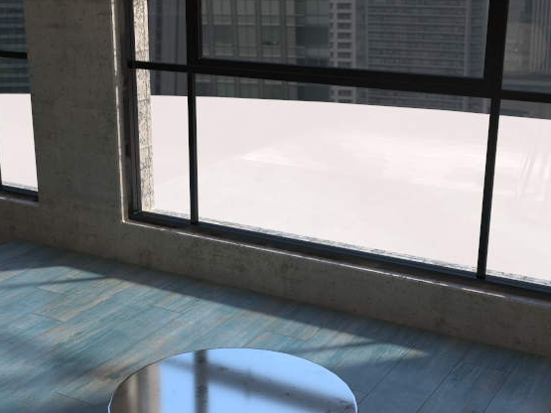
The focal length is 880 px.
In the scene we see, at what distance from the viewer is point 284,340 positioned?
294 centimetres

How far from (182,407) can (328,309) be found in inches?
65.7

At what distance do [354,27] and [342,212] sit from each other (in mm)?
652

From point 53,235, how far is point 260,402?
244cm

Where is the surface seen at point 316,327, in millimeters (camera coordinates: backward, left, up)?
(-3036, -140, -416)

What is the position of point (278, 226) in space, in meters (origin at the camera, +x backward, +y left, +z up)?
(-3.31, -0.01, -0.08)

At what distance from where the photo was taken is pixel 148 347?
2.86 metres

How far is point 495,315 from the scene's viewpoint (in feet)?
9.50

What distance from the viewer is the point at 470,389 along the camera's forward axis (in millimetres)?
2626

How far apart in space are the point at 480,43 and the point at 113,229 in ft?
5.48

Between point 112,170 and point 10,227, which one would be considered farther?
point 10,227

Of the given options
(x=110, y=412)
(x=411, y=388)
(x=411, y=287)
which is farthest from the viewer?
(x=411, y=287)

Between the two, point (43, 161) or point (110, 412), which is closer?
point (110, 412)

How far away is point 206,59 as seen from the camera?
129 inches

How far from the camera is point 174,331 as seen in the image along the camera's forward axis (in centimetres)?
299

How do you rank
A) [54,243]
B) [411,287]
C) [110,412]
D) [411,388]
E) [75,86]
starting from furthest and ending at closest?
[54,243]
[75,86]
[411,287]
[411,388]
[110,412]

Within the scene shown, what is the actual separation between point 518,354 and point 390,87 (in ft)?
3.15

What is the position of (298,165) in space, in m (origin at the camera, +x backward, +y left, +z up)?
(-3.20, -0.08, 0.15)

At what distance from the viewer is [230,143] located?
332 centimetres

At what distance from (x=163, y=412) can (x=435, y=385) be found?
1307 millimetres

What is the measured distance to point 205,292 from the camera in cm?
333

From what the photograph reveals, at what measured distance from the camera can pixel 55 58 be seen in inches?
140

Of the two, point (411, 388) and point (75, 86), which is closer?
point (411, 388)
